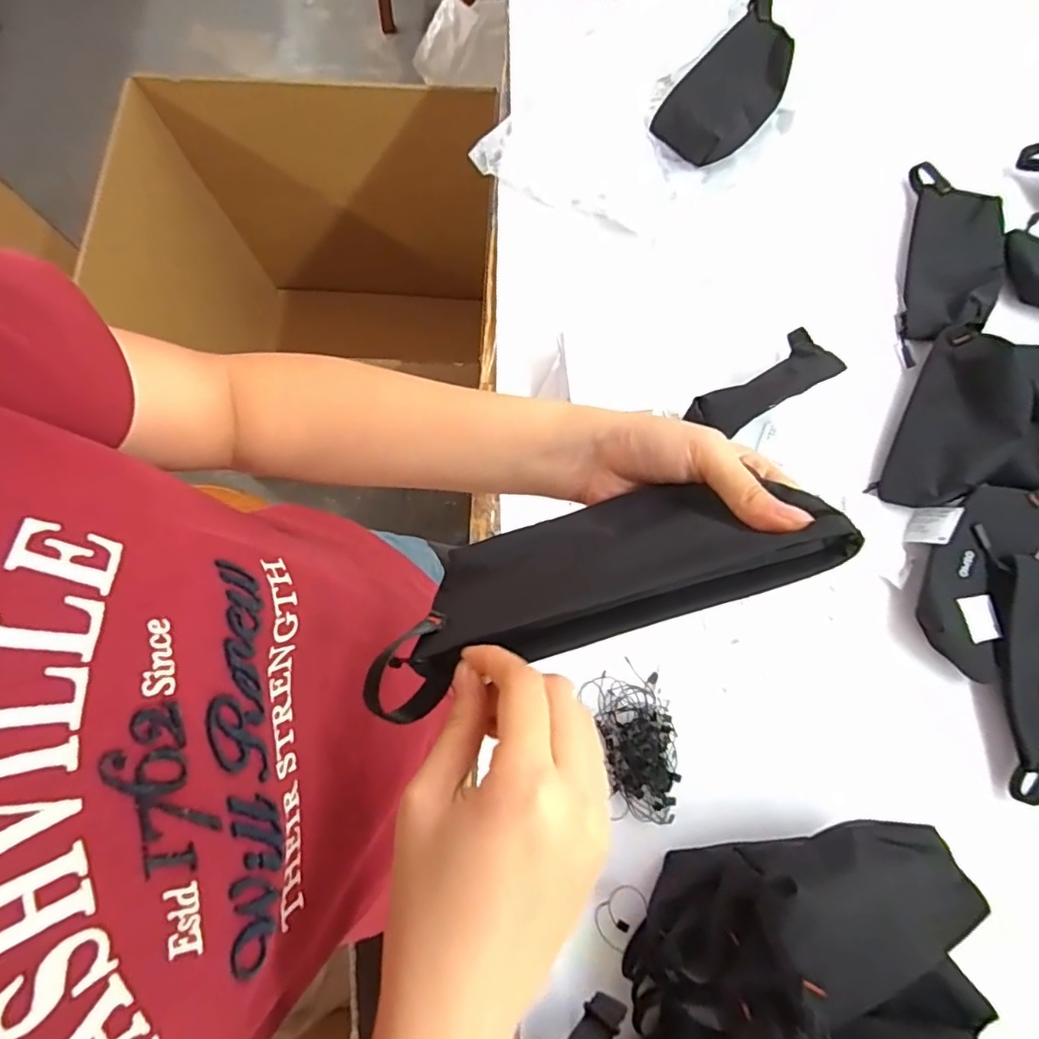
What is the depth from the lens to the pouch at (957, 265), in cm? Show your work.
Edges: (925, 162), (910, 367)
Physical size across the view: about 23.0 cm
Size in pixels = sqrt((925 - 910)^2 + (367 - 162)^2) = 206 px
Focal length: about 570 px
Distance = focal length * physical size / size in pixels = 570 * 23.0 / 206 = 63.6 cm
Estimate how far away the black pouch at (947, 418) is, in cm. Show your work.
Edges: (948, 330), (947, 505)
Physical size across the view: about 17.5 cm
Size in pixels = sqrt((948 - 947)^2 + (505 - 330)^2) = 175 px
Distance = focal length * physical size / size in pixels = 570 * 17.5 / 175 = 57.0 cm
